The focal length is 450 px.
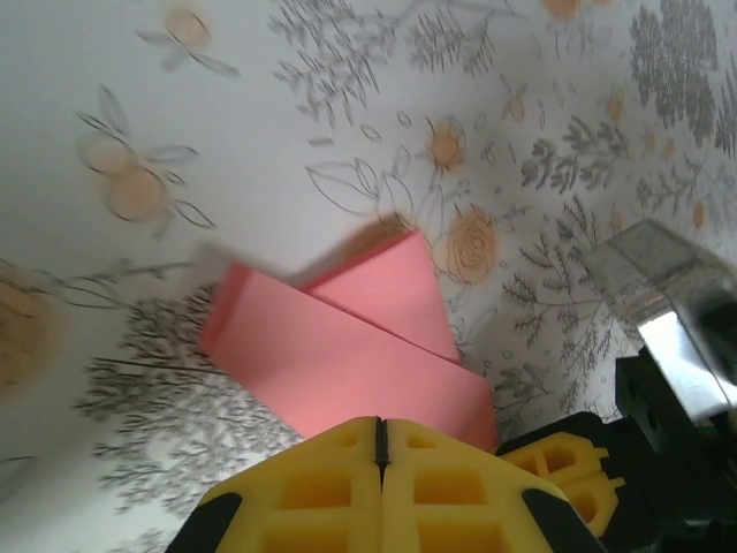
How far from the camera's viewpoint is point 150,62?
0.336ft

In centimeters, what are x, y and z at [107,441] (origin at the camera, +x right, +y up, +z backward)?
(-5.9, -3.6, -9.8)

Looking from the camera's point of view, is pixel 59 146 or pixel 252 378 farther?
pixel 252 378

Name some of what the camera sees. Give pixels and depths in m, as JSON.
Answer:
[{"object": "pink paper", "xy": [346, 346], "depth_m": 0.127}]

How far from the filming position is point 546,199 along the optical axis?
7.91 inches

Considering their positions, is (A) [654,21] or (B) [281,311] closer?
(B) [281,311]

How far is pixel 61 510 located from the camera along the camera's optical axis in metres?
0.093

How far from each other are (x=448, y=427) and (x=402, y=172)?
89 mm

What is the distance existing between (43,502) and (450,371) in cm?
11.4

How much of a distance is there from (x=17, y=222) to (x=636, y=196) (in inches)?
11.14

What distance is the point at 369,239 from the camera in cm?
14.1

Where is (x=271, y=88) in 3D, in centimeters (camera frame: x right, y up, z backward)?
(-2.7, 5.1, -12.1)

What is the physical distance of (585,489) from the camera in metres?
0.132

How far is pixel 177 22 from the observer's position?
0.106 meters

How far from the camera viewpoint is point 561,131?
20.8 centimetres

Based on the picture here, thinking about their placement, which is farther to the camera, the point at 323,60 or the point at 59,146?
the point at 323,60

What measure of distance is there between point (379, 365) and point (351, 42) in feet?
0.324

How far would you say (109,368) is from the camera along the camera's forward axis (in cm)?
9.8
